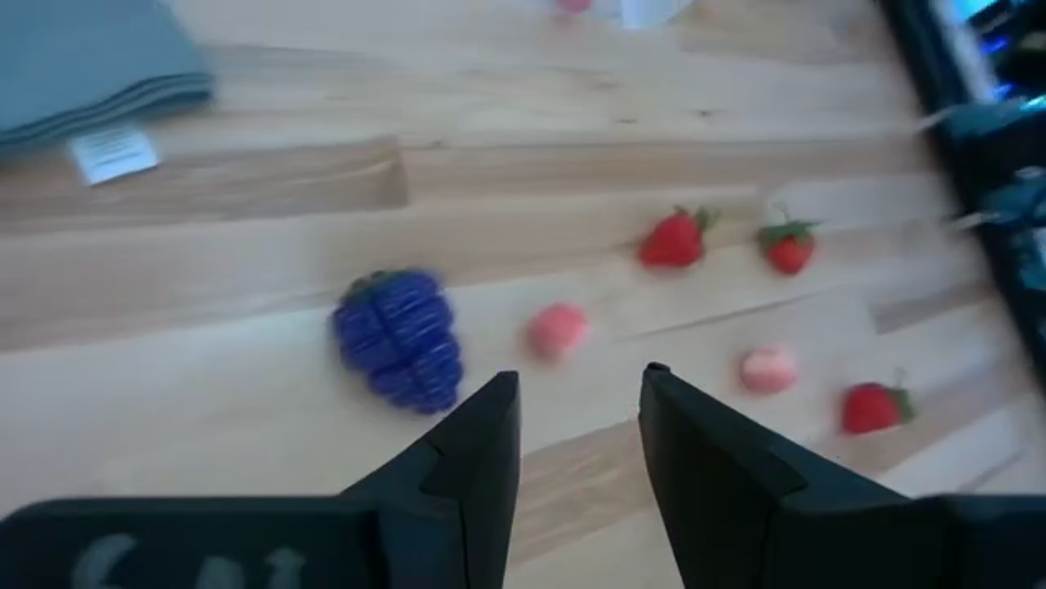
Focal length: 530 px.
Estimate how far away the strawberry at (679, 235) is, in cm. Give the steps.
Actual span ≈ 3.6 cm
Endpoints: (679, 208), (679, 267)
Span in pixels = 267 - 208 = 59 px
Distance from the camera = focal length × actual span / span in pixels = 530 × 3.6 / 59 = 32.3 cm
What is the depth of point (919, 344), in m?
0.435
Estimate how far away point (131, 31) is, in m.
0.213
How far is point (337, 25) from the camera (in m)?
0.271
